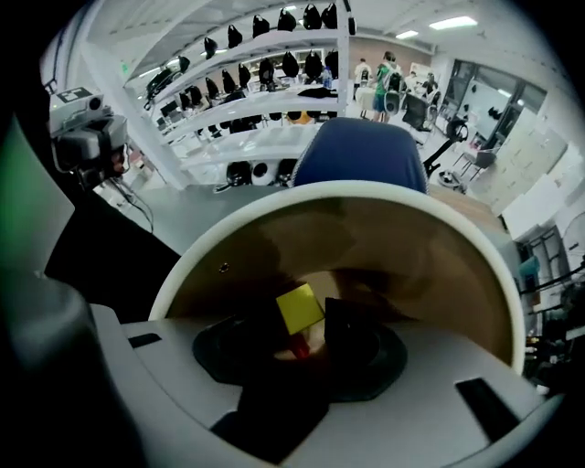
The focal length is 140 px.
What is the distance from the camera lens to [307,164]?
0.42 metres

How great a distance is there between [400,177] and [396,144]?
0.10 meters

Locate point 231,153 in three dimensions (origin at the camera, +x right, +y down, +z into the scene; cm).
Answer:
(-69.4, -81.2, 120.6)

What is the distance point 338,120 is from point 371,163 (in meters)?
0.17

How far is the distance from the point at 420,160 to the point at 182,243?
1782mm

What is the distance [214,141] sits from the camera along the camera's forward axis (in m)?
1.47

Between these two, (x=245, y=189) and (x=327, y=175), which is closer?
(x=327, y=175)

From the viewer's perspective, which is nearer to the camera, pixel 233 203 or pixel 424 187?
pixel 424 187

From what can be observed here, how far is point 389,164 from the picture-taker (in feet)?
1.17

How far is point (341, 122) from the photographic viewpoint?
1.121 feet

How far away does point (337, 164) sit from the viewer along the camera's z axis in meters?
0.40

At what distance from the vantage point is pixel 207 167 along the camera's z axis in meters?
2.02

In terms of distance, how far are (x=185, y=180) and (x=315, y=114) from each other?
188.2cm

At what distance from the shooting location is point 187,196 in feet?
4.87

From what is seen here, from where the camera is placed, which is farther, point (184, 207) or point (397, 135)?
point (184, 207)

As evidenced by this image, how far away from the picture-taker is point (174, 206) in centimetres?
145.1

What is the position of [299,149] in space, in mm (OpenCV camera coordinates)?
(-6, -686, 1033)

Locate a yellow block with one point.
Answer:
(299, 307)
